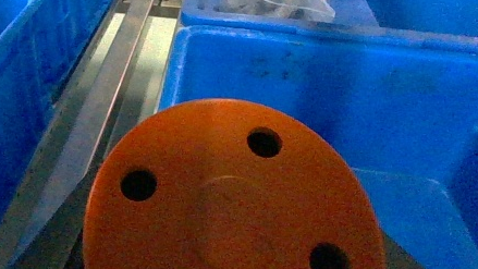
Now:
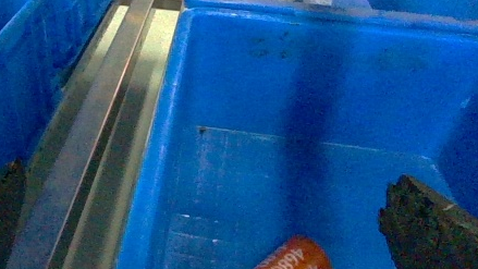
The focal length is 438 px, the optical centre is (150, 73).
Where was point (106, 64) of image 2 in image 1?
[100, 79]
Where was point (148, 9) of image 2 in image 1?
[145, 18]
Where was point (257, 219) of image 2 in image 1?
hidden
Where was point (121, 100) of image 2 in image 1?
[115, 118]
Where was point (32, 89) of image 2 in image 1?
[20, 111]
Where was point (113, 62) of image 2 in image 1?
[108, 77]
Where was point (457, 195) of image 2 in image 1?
[469, 224]
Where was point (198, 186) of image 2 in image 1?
hidden
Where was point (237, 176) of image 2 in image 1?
hidden
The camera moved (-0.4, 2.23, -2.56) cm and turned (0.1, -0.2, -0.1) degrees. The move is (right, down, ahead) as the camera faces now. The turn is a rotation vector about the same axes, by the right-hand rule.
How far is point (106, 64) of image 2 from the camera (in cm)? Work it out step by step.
In image 1: (100, 79)
Lens distortion: small
Corrected for the turn = (100, 79) rotated by (-0.1, 0.2, 0.1) degrees = (102, 80)
Parallax in y = 80 - 64 = 16 px
Pixels from centre = 80 - 73 = 7 px
Depth = (focal length * move down - pixels from centre * move ahead) / parallax = (438 * 2.23 - 7 * (-2.56)) / 16 = (976.74 - (-17.92)) / 16 = 994.66 / 16 = 62.2 cm
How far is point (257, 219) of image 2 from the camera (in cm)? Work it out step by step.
In image 1: hidden, so can't triangulate
Depth by eye: about 42.4 cm
